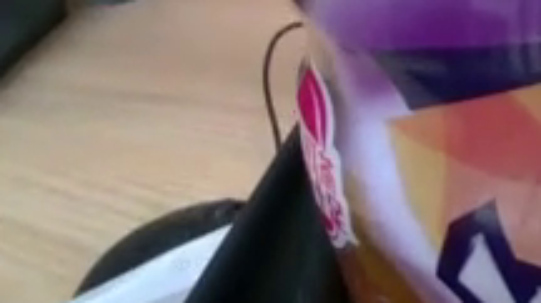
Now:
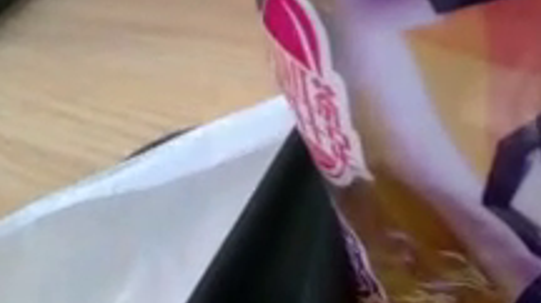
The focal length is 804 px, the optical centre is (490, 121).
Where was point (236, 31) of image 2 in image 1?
[228, 98]
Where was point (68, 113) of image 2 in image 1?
[60, 190]
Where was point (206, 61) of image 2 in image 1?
[197, 131]
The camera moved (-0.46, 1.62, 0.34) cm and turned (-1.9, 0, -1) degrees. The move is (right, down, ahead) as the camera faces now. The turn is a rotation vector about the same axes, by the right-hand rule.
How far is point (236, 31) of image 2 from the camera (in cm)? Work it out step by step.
In image 1: (228, 98)
Lens distortion: small
With the camera's turn undone = (228, 98) rotated by (1.9, 0, 1) degrees = (228, 67)
Disparity in y = 67 - 31 = 36 px
Pixels from centre = 67 - 121 = -54 px
Depth = (focal length * move down - pixels from centre * move ahead) / disparity = (804 * 1.62 - (-54) * 0.34) / 36 = (1302.48 - (-18.36)) / 36 = 1320.84 / 36 = 36.7 cm
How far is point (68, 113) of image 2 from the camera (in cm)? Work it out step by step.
In image 1: (60, 190)
Lens distortion: small
With the camera's turn undone = (60, 190) rotated by (1.9, 0, 1) degrees = (60, 156)
Disparity in y = 156 - 113 = 43 px
Pixels from centre = 156 - 121 = 35 px
Depth = (focal length * move down - pixels from centre * move ahead) / disparity = (804 * 1.62 - 35 * 0.34) / 43 = (1302.48 - 11.9) / 43 = 1290.58 / 43 = 30.0 cm
